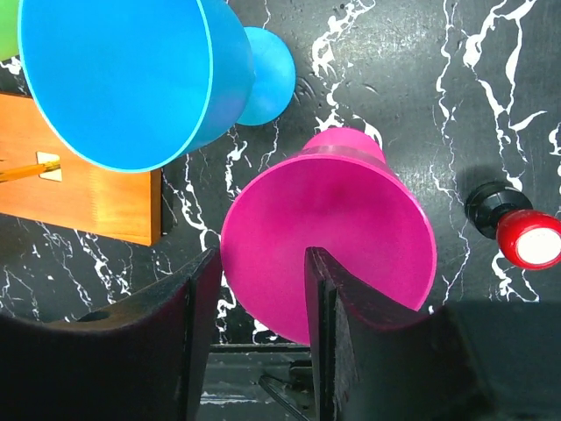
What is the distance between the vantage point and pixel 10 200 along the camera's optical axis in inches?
13.50

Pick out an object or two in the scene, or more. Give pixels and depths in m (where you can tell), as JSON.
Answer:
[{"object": "blue glass", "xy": [113, 79]}, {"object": "small red-capped knob", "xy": [526, 242], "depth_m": 0.202}, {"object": "pink wine glass", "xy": [351, 228]}]

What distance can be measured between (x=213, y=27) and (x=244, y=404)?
397 mm

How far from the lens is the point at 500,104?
0.25 meters

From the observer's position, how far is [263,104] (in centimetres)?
27.7

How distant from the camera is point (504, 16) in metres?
0.23

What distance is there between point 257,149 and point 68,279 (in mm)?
273

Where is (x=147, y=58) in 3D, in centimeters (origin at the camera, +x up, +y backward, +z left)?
(8.5, -18.7, 7.3)

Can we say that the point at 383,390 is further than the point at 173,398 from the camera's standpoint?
No

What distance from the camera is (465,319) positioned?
0.03m

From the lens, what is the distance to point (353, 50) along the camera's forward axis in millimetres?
256

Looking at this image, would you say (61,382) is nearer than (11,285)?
Yes

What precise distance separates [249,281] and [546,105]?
0.24 metres

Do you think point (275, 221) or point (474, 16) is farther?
point (474, 16)

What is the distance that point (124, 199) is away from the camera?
31.4 centimetres

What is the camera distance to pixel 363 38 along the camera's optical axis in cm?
25.2

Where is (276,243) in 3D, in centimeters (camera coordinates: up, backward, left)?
(-1.4, -17.0, 0.2)

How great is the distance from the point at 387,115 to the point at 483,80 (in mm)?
69
